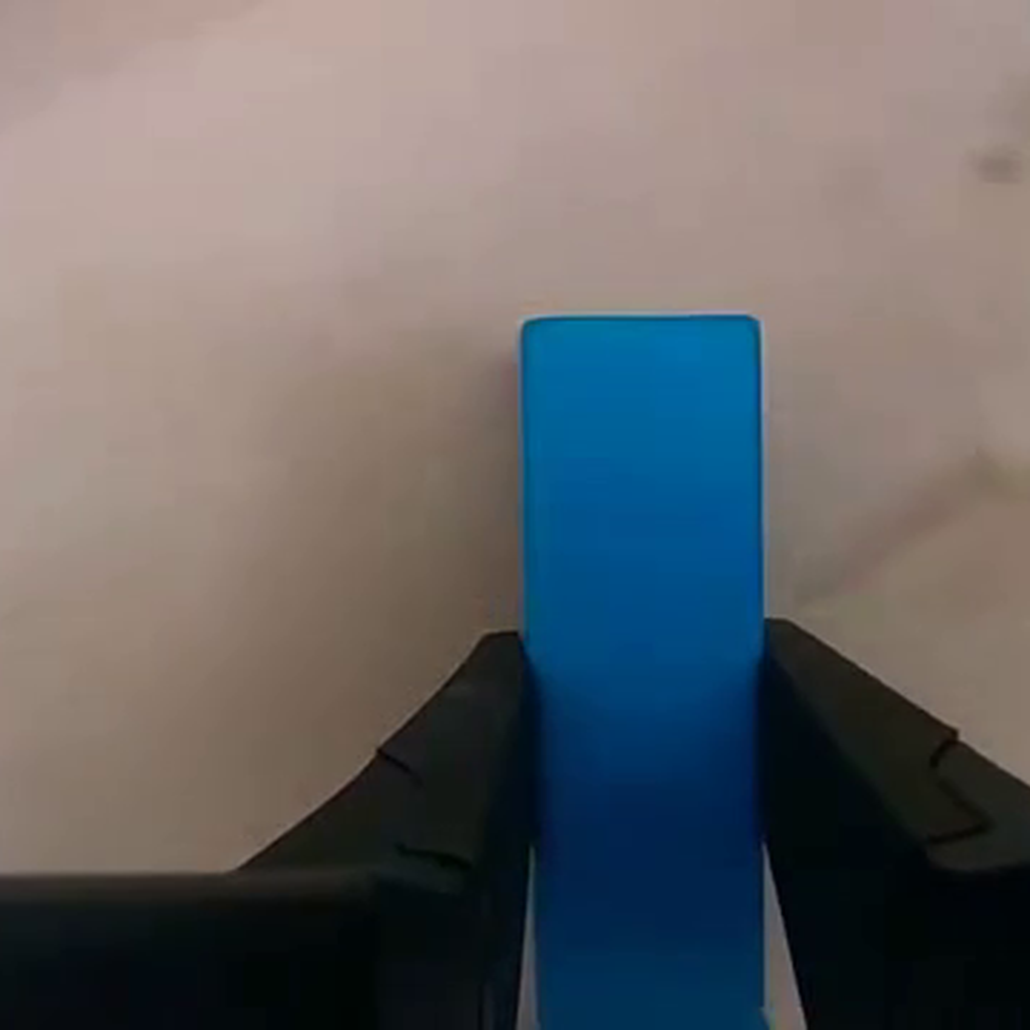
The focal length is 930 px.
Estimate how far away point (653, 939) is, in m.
0.092
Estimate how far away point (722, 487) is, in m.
0.091
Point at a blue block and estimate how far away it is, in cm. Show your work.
Location: (642, 384)
Edges: (536, 674), (757, 672)
Size in the image = sqrt((757 - 536)^2 + (674 - 672)^2) = 221 px
Real size ≈ 2.2 cm
Distance = focal length * real size / size in the image = 930 * 2.2 / 221 = 9.3 cm
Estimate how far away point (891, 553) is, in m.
0.121
